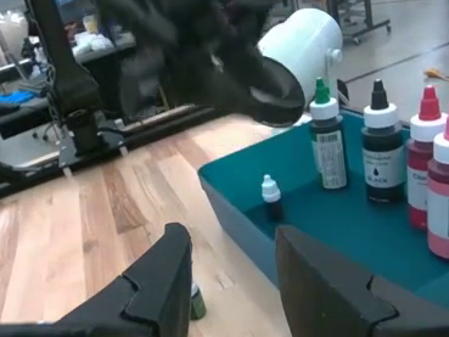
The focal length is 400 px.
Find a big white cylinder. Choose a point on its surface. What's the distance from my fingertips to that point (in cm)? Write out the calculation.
Where the fingertips would meet: pixel (234, 239), depth ≈ 10.9 cm
Big white cylinder: pixel (301, 41), depth ≈ 51.1 cm
Ahead = object depth - fingertip depth = 51.1 - 10.9 = 40.2 cm
Right of the fingertips ≈ 12.5 cm
Down from the fingertips ≈ -18.6 cm
Straight-line distance = sqrt(ahead^2 + right^2 + down^2) = sqrt(40.2^2 + 12.5^2 + (-18.6)^2) = 46.0 cm
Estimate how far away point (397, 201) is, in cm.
38.4
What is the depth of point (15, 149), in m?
1.14
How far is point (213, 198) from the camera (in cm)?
39.9
